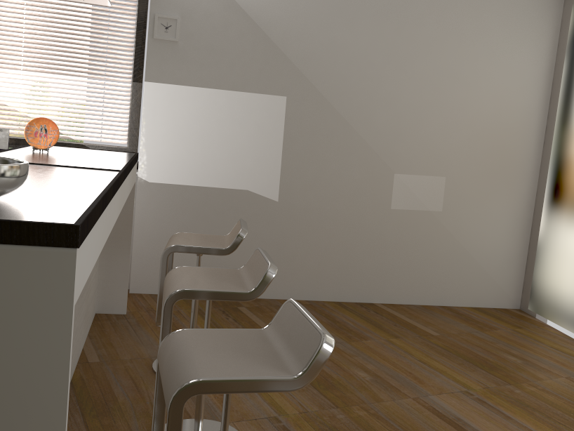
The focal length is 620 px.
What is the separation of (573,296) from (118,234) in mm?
3486

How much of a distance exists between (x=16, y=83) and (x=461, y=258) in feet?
12.8

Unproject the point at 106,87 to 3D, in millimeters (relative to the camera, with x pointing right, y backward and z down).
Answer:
(-1431, -4944, -1015)

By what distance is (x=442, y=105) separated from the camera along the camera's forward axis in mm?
5169

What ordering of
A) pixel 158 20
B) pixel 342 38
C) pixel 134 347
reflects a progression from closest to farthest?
pixel 134 347, pixel 158 20, pixel 342 38

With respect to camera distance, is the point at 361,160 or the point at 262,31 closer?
the point at 262,31

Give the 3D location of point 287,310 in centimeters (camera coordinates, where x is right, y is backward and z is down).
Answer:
(0, -200, 30)

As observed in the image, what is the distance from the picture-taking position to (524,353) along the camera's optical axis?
438cm

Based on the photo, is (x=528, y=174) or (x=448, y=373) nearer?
(x=448, y=373)

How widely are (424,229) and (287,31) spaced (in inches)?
79.0

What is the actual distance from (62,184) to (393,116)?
11.3 ft

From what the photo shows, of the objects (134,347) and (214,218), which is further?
(214,218)

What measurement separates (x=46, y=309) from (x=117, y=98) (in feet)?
12.5

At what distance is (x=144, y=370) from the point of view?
11.4ft

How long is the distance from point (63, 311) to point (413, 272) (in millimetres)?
4236

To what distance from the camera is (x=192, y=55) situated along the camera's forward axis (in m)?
4.73

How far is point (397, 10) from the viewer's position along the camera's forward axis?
4.97 m

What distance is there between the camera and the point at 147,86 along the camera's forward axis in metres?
4.71

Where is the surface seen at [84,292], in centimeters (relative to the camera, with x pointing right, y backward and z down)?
(-115, -357, 43)

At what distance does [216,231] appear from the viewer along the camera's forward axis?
4979 millimetres

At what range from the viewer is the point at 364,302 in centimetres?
531

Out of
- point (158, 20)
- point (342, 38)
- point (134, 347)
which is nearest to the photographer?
point (134, 347)

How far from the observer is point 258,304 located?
16.2 ft
